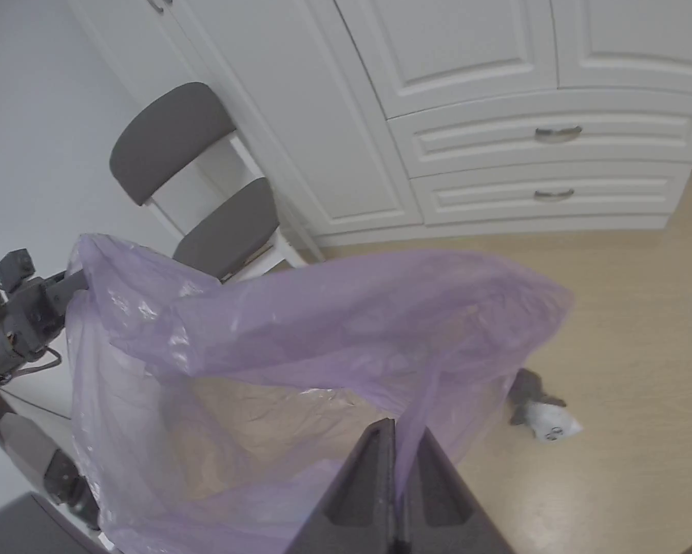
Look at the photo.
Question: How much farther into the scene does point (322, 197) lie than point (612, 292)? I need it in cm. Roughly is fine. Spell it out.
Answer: forty-two centimetres

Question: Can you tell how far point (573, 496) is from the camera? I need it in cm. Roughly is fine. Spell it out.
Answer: thirty-one centimetres

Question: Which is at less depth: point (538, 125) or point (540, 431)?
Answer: point (540, 431)

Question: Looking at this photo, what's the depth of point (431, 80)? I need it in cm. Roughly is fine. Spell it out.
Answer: forty-eight centimetres

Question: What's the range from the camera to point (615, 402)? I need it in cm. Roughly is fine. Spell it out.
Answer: thirty-six centimetres

